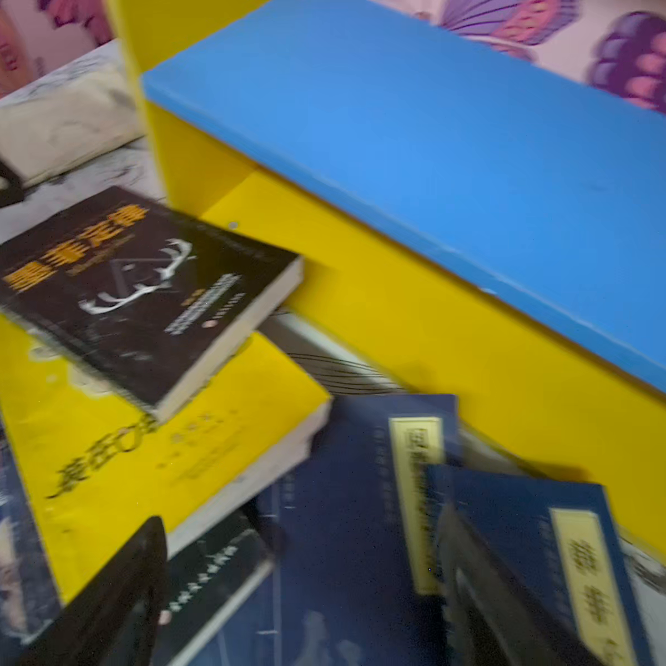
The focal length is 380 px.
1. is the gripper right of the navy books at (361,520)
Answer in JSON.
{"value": false}
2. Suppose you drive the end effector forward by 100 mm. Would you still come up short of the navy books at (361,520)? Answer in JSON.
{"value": false}
